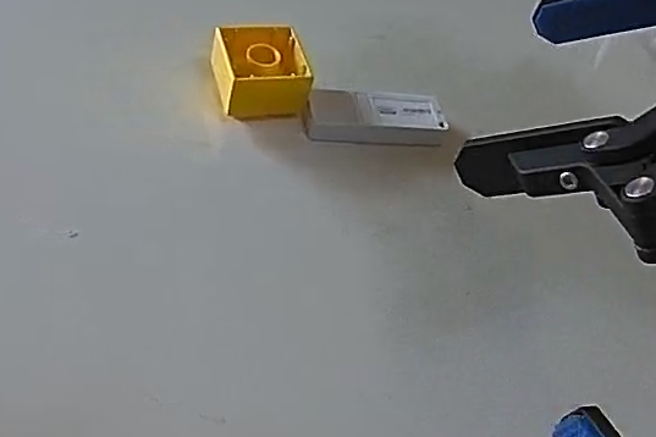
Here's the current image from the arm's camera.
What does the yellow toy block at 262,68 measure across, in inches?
1.5 inches
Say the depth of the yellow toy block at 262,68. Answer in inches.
11.1 inches
